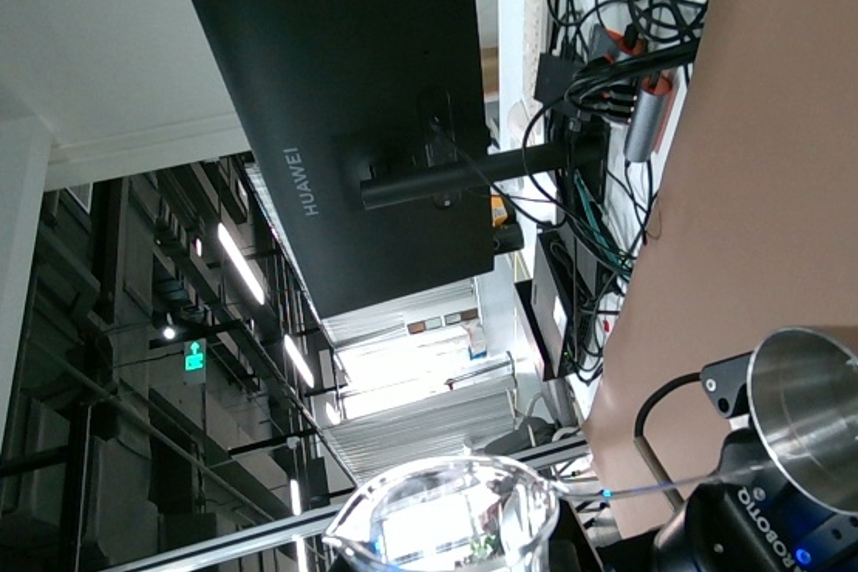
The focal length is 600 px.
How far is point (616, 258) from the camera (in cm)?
82.3
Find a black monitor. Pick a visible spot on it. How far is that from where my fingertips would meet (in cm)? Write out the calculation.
Where the fingertips would meet: at (459, 568), depth ≈ 16.4 cm
Black monitor: at (351, 76), depth ≈ 73.7 cm
Forward = object depth - fingertip depth = 73.7 - 16.4 = 57.3 cm
Right of the fingertips ≈ -17.1 cm
Down from the fingertips ≈ -39.9 cm
Total distance = √(forward² + right² + down²) = √(57.3² + (-17.1)² + (-39.9)²) = 71.9 cm
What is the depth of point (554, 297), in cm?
107.9
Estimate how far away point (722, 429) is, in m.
0.639
